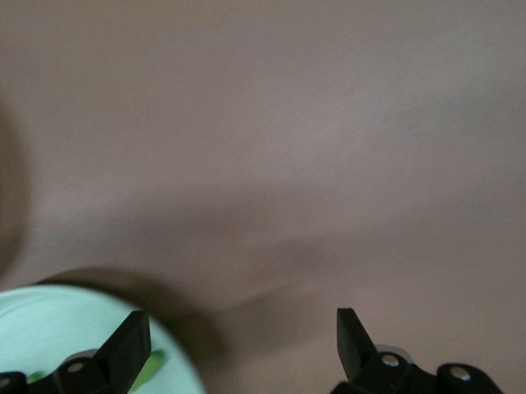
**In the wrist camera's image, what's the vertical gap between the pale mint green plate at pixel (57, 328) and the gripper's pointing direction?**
3.7cm down.

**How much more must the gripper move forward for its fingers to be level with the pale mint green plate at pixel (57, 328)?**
Approximately 5.2cm.

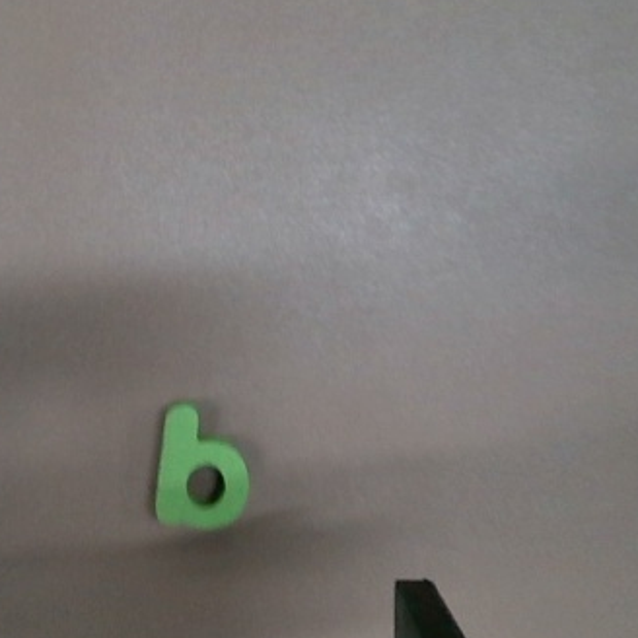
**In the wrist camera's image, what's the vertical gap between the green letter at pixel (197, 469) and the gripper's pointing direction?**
1.2cm up.

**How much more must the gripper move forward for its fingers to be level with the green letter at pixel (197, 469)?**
Approximately 4.9cm.

